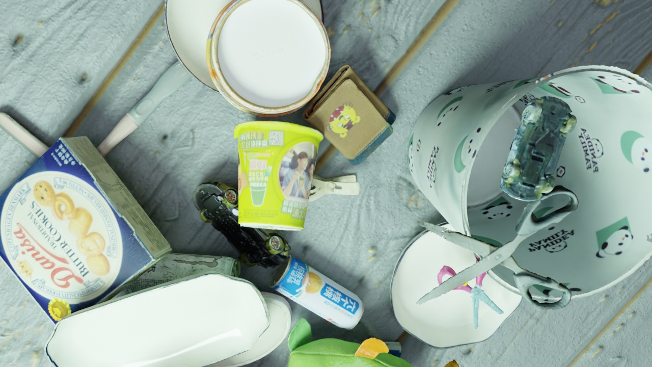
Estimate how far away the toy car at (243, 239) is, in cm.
63.7
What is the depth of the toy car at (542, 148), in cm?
40.3
